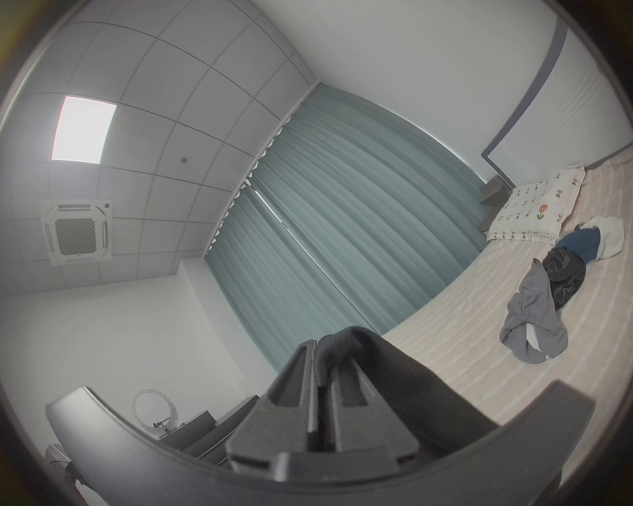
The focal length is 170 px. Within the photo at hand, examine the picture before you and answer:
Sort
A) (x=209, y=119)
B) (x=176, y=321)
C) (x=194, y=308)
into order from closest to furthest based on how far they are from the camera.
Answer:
1. (x=209, y=119)
2. (x=176, y=321)
3. (x=194, y=308)

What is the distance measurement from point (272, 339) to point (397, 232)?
204.1cm

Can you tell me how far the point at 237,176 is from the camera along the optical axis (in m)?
2.129

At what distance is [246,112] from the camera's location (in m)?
1.495

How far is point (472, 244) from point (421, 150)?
3.157 feet

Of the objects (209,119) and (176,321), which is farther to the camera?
(176,321)

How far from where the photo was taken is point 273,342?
2159 mm

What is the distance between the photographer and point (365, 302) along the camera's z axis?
1.595 metres

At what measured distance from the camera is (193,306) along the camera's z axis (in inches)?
89.32

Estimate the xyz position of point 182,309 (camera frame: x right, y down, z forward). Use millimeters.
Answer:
(-2099, 873, 2193)

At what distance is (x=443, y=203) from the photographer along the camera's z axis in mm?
1235

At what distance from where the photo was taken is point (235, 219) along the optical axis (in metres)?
2.364

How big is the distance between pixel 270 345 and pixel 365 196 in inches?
88.52

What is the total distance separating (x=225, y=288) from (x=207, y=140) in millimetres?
2129

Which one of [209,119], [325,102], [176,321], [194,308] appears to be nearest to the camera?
[209,119]

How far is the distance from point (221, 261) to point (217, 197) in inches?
40.60

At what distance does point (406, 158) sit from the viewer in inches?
52.94

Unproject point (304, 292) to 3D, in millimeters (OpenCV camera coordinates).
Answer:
(-126, 429, 1885)

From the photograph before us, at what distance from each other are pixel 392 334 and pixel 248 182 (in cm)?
246.5

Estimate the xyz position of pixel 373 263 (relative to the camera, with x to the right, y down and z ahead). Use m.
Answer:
(0.532, 0.087, 1.548)

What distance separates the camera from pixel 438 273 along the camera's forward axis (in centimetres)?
128.8

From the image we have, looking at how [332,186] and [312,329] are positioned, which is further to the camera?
[312,329]
